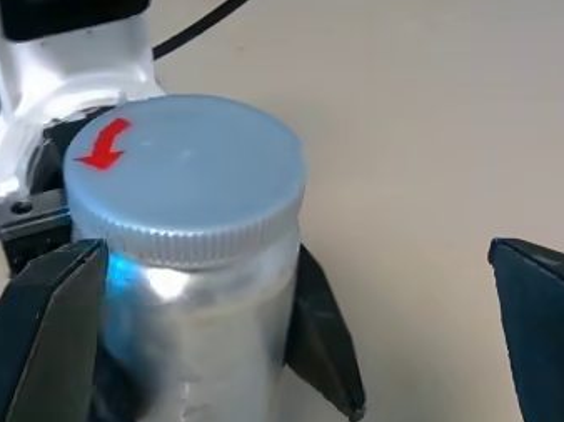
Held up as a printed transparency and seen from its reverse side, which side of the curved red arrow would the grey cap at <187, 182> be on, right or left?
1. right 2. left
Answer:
2
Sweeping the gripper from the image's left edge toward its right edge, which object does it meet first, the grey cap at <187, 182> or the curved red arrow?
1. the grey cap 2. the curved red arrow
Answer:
2
